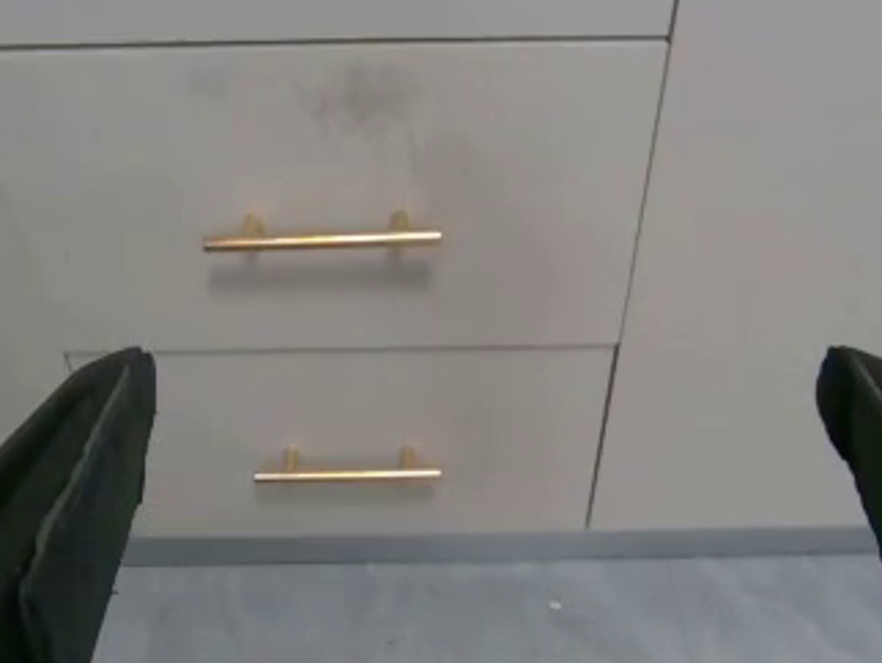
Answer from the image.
The physical length of the drawer at pixel (480, 138) comes to roughly 0.412 m.
Seen from the camera, the gold handle at pixel (404, 234) lies at a depth of 0.572 m.
